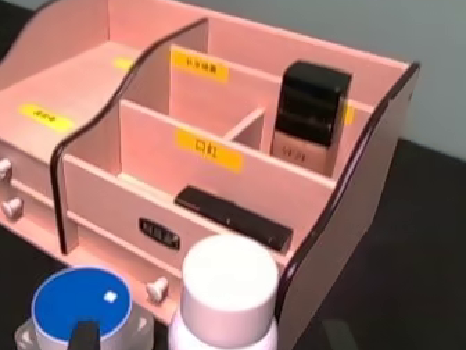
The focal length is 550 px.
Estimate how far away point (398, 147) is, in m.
0.530
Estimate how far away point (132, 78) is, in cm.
37.6
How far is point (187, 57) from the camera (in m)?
0.398
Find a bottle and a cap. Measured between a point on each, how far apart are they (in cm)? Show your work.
Bottle: at (223, 329), depth ≈ 19.2 cm
Cap: at (230, 274), depth ≈ 19.6 cm
Gap in the image plane ≈ 1.9 cm
Depth gap = 19.6 − 19.2 = 0.4 cm
Total distance = √(gap in the image plane² + depth gap²) = √(1.9² + 0.4²) = 1.9 cm
